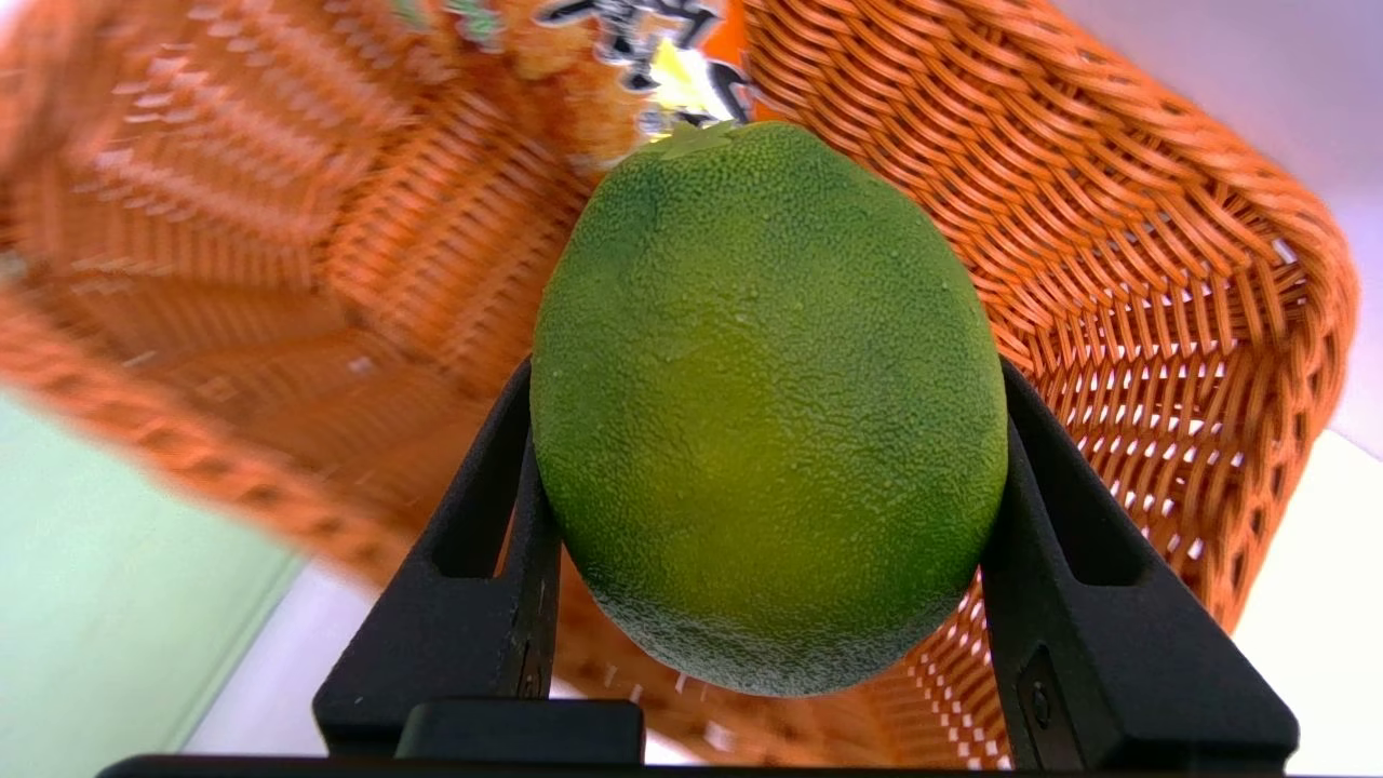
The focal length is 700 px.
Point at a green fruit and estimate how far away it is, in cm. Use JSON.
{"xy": [770, 417], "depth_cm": 7.9}
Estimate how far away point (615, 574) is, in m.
0.092
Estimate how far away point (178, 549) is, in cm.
21.4
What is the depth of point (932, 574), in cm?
8.8
